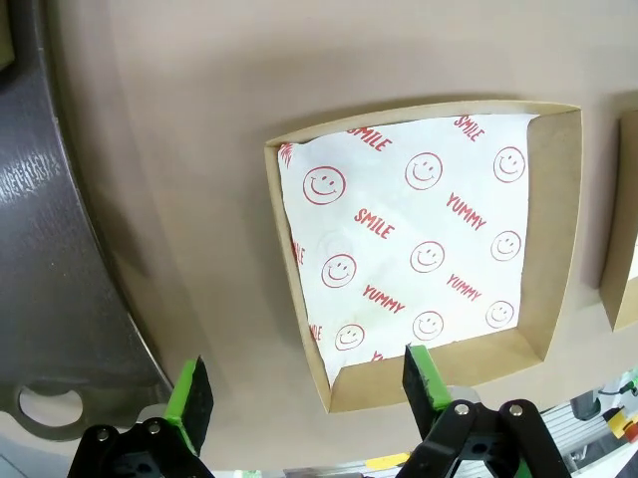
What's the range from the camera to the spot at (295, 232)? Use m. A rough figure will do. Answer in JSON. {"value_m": 0.15}
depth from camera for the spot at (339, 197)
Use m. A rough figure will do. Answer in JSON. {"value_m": 0.15}
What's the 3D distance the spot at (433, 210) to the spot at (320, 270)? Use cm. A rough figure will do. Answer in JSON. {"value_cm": 6}
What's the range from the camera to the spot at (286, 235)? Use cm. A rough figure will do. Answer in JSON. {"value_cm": 14}
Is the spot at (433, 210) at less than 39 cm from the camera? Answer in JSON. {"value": true}
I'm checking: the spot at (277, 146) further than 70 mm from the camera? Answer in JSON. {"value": true}
